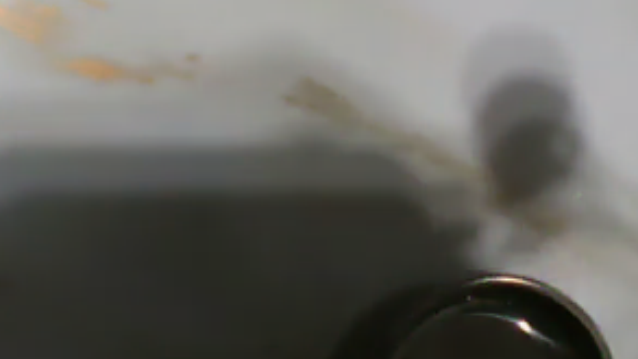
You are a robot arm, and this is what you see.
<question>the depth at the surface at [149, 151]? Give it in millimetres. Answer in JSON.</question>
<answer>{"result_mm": 198}</answer>
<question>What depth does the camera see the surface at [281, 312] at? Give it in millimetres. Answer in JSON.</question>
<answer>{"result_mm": 211}</answer>
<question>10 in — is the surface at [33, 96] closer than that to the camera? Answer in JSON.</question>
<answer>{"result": true}</answer>
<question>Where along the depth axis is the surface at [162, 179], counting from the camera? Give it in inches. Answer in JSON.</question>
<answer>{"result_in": 8}</answer>
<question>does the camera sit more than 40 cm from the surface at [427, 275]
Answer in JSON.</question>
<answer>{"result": false}</answer>
